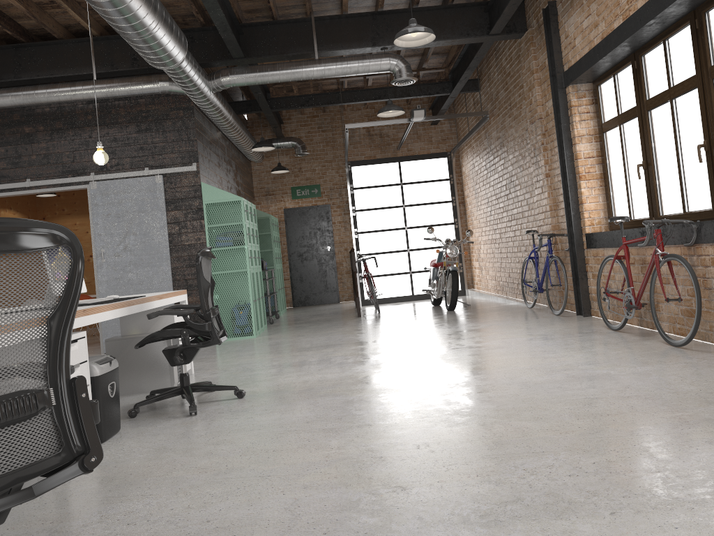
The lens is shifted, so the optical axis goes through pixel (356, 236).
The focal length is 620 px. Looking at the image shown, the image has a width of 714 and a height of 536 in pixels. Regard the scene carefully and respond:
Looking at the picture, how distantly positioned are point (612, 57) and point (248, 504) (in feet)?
17.4

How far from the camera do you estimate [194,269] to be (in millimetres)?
8044

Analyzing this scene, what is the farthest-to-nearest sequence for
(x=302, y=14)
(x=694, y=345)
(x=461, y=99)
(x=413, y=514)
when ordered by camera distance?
1. (x=461, y=99)
2. (x=302, y=14)
3. (x=694, y=345)
4. (x=413, y=514)

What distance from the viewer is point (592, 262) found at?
21.9 feet

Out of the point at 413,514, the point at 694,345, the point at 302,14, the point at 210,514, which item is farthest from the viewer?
the point at 302,14

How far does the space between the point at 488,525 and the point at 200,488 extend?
1.25 meters

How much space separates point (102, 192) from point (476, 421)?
253 inches

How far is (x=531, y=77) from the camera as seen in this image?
7903mm

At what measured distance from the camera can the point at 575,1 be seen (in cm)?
642

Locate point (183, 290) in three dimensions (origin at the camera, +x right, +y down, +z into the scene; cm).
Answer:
(-157, 49, 556)

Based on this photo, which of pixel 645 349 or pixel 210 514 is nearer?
pixel 210 514

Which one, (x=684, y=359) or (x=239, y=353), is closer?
(x=684, y=359)

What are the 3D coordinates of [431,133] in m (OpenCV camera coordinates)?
(1.59, -2.21, 13.26)

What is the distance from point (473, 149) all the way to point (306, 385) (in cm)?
815

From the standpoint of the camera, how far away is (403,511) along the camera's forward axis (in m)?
2.16

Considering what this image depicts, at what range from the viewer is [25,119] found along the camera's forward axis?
318 inches

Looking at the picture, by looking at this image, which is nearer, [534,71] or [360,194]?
[534,71]

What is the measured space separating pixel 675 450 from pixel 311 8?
6678mm

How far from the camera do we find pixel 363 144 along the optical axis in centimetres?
1323

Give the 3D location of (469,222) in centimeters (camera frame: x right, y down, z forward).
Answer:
(234, -28, 1282)

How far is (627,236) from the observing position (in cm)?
577

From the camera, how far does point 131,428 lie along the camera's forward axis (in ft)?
12.4

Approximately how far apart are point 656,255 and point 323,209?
8.88 m
